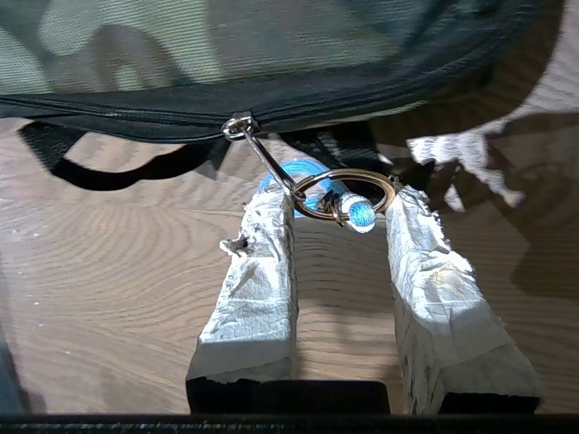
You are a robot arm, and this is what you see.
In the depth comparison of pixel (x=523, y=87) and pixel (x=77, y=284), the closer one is pixel (x=523, y=87).
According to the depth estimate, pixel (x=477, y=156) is 25.0 cm from the camera.
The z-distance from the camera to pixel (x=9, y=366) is 49.4 cm.
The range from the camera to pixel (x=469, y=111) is 24.8 cm.
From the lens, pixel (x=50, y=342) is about 46.0 cm away.
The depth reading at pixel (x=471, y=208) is 25.7 cm.
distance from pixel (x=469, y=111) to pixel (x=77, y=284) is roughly 41.0 cm
